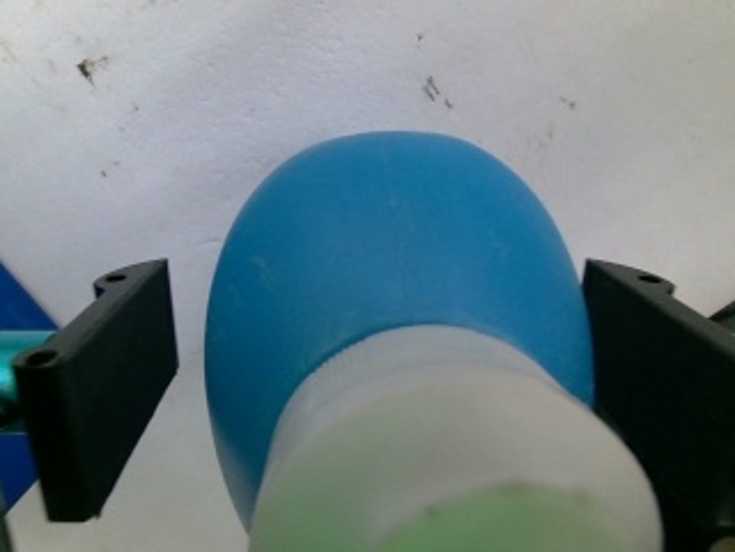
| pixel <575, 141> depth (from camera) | 22 cm |
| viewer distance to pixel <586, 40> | 21 cm |
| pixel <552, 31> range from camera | 21 cm |
